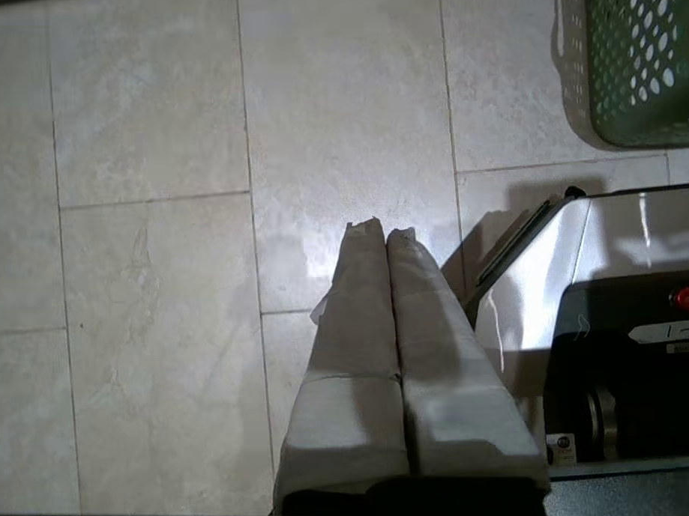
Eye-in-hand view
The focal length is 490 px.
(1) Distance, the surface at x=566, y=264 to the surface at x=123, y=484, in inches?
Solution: 31.3 in
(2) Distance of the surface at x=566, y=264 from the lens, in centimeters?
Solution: 54.0 cm
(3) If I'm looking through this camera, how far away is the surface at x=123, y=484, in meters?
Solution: 0.828 m
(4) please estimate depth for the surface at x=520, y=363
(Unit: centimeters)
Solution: 54.1 cm
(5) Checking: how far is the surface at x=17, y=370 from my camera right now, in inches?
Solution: 33.6 in
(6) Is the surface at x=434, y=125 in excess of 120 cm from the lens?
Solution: No
